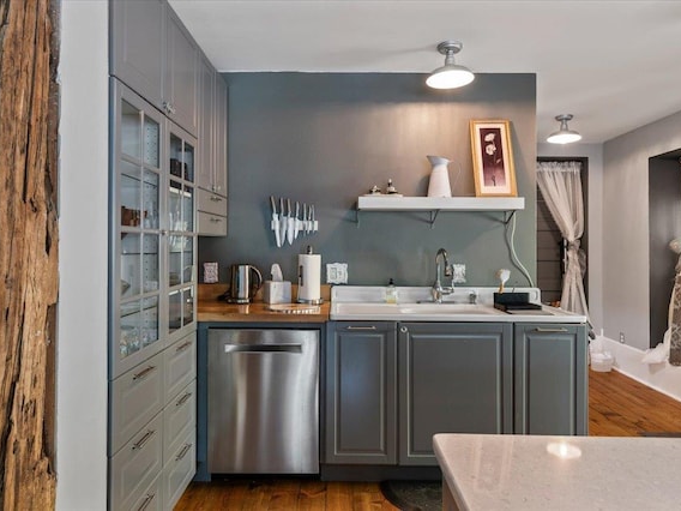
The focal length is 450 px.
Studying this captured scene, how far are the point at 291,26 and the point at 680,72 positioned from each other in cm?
247

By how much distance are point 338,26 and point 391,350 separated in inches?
66.4

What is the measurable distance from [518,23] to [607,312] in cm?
357

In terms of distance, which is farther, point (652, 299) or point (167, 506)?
point (652, 299)

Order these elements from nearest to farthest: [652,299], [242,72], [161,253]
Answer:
[161,253]
[242,72]
[652,299]

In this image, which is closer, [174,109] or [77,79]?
[77,79]

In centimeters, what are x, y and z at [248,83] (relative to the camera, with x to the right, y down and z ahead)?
(-60, -112, 294)

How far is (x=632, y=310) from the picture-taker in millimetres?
4343

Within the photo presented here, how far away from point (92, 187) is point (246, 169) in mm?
1604

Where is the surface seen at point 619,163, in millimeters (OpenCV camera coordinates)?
(2772, -912, 4507)

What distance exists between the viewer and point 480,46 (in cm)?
250

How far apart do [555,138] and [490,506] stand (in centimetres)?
378

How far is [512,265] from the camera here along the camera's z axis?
2946 millimetres

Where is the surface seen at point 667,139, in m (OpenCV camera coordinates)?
(2.76, -0.98, 3.83)

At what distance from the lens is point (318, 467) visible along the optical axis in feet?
7.87

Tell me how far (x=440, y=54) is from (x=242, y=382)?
7.01 feet

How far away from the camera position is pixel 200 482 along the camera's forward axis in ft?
8.04

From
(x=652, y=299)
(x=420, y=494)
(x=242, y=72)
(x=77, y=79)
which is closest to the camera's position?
(x=77, y=79)

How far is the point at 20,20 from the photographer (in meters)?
0.82

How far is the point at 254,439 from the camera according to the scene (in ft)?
7.80

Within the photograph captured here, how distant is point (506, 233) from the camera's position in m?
2.95

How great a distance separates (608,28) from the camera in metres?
2.31

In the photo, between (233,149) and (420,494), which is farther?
(233,149)
